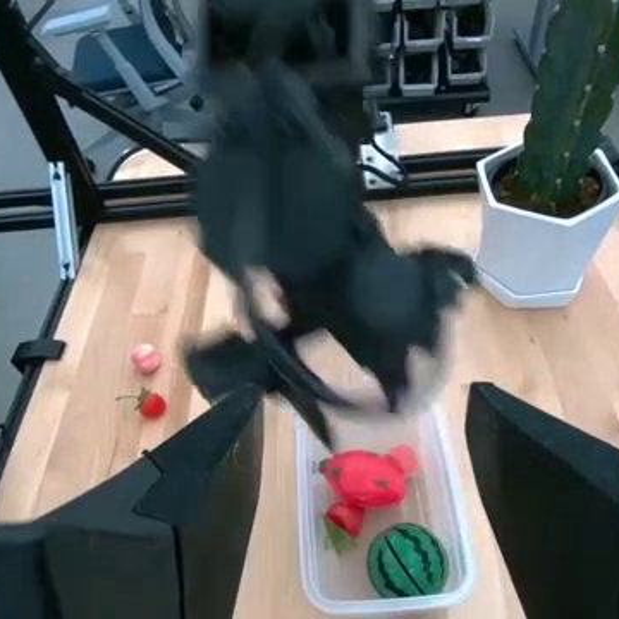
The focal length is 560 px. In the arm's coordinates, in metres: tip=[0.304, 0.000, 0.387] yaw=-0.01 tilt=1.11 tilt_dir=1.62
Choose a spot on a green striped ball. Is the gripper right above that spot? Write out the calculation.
Green striped ball: pixel (408, 561)
Going straight down, the gripper lands: below the picture
Offset right in the picture ≈ 0.021 m
Offset up in the picture ≈ 0.084 m
Picture right, in the arm's axes = (cos(yaw), sin(yaw)) = (cos(-0.01), sin(-0.01)) = (1.000, -0.010)
Picture up, in the arm's axes = (-sin(yaw), cos(yaw)) = (0.010, 1.000)
Move = offset right × picture right + offset up × picture up = 0.021 × (1.000, -0.010) + 0.084 × (0.010, 1.000) = (0.022, 0.084) m
Target = tip + move = (0.304, 0.000) + (0.022, 0.084) = (0.326, 0.084) m
Distance to move = √(0.022² + 0.084²) = 0.087 m
Lined up (within 0.02 m)? 0.087 ≥ 0.02, so no
